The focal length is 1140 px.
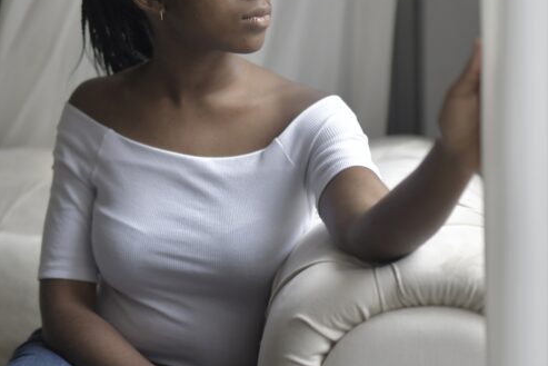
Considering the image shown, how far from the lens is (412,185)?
2.63 feet

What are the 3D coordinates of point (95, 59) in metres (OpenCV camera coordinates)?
(-0.19, -0.13, 1.22)

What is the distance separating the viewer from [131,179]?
1.05 metres

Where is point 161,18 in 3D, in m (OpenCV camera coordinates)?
(-0.10, -0.15, 1.02)

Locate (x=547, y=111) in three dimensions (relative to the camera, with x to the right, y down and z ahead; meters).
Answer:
(0.15, -0.04, 0.62)

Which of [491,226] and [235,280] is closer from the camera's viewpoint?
[491,226]

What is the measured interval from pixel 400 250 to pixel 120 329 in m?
0.33

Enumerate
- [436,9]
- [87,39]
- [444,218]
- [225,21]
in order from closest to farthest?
[444,218]
[225,21]
[87,39]
[436,9]

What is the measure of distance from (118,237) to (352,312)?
29cm

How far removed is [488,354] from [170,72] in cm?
50

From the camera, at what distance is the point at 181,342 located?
3.38 ft

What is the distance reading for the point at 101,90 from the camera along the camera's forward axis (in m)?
1.12

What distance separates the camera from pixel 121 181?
105 cm

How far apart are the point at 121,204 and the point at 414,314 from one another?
0.33 metres

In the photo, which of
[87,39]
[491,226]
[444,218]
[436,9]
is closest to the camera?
[491,226]

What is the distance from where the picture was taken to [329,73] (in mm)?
1513

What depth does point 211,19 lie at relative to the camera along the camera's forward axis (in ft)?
3.18

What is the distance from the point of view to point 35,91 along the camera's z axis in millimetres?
1558

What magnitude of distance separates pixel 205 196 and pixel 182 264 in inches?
2.5

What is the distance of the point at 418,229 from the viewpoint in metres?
0.81

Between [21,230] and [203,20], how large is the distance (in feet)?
1.83

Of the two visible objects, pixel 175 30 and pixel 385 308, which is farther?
pixel 175 30
